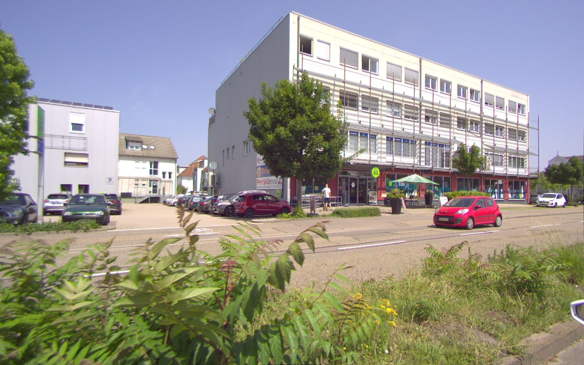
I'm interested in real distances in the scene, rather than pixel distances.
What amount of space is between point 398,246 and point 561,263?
4158 mm

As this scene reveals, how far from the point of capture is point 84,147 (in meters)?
27.3

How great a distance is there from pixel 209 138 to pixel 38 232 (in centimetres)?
3311

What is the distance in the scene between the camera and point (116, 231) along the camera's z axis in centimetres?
1087

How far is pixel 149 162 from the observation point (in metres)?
56.2

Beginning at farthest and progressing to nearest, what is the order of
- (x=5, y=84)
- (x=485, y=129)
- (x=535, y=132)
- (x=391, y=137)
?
(x=535, y=132) > (x=485, y=129) > (x=391, y=137) > (x=5, y=84)

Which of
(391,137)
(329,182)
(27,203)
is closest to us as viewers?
(27,203)

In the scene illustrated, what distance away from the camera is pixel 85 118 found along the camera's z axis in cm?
2735

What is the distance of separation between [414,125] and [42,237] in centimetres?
2895

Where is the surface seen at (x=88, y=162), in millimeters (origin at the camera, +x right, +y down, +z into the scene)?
(-18841, -1973, 27489)

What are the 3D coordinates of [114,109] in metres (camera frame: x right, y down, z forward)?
(-17.12, -6.82, 28.49)

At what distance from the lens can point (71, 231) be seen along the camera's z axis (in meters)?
10.5

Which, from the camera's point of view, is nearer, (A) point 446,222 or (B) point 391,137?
(A) point 446,222

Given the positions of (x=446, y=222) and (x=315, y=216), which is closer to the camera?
(x=446, y=222)

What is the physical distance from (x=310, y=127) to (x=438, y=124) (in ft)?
71.9

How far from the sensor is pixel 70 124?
26907 millimetres

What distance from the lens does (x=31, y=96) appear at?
1093 centimetres

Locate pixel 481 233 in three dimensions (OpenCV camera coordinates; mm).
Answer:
(6942, 1742, 11098)

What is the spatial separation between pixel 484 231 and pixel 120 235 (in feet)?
44.4

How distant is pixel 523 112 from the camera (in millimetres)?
40558

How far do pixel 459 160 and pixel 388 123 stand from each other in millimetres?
6664

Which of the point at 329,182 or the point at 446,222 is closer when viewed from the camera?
the point at 446,222

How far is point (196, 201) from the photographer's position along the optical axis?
2500 cm
